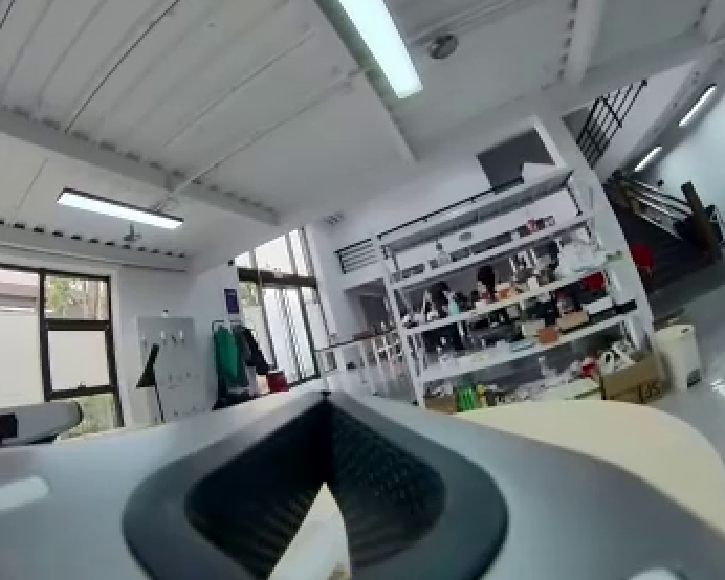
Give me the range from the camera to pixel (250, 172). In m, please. 2.77m
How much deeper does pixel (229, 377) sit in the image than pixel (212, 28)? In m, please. 3.06m
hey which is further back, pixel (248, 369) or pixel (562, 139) Pixel (248, 369)
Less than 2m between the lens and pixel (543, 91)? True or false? False
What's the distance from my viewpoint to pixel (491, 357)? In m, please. 2.49m
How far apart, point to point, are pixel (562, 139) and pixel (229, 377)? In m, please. 4.99m
